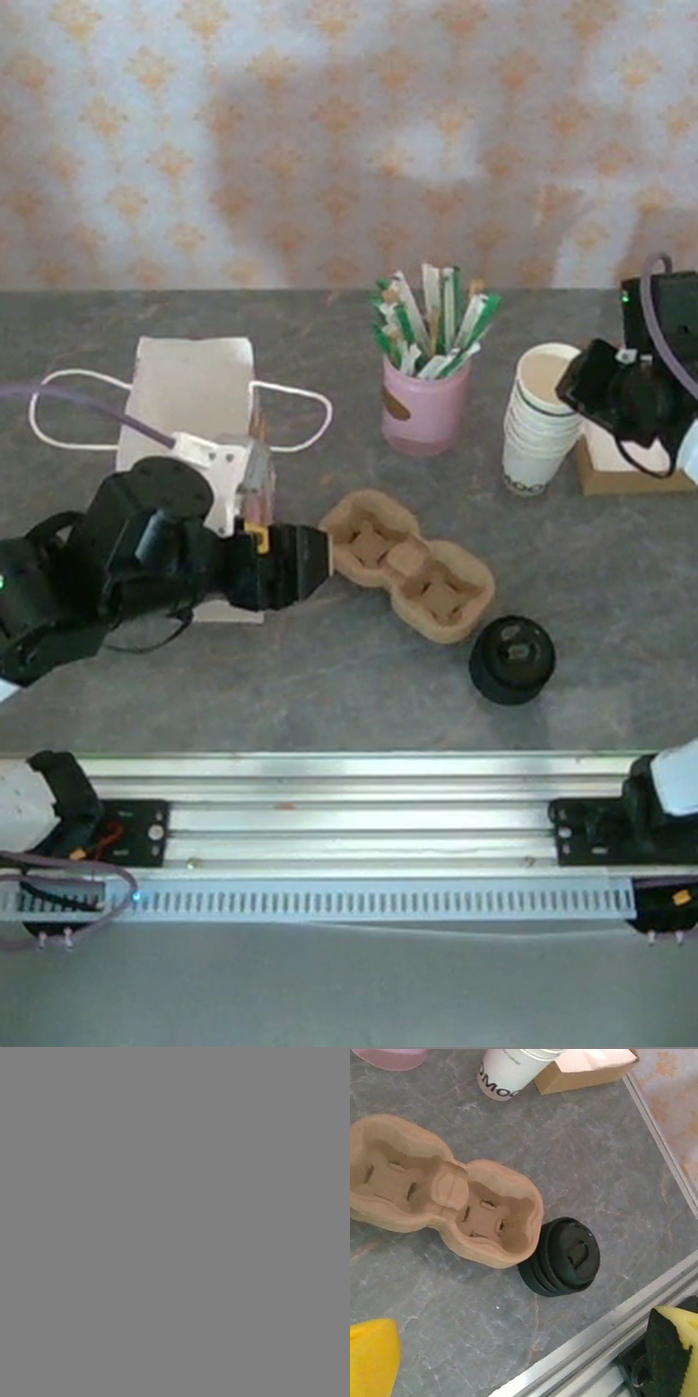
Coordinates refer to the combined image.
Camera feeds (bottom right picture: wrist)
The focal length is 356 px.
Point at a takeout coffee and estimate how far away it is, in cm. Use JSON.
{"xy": [563, 1256], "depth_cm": 38.7}
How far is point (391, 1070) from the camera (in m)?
0.447
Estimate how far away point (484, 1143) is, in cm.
47.7
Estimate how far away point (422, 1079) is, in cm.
46.6
